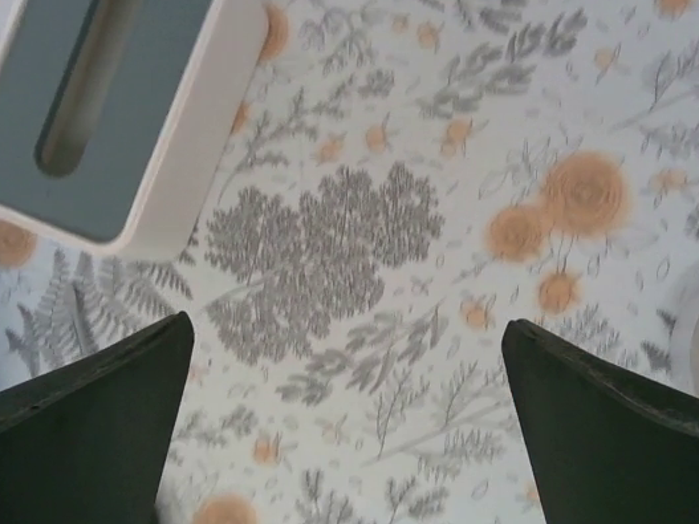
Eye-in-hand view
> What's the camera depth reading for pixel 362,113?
31.2 centimetres
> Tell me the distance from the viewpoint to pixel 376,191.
30.6 centimetres
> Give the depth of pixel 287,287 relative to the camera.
31.2 centimetres
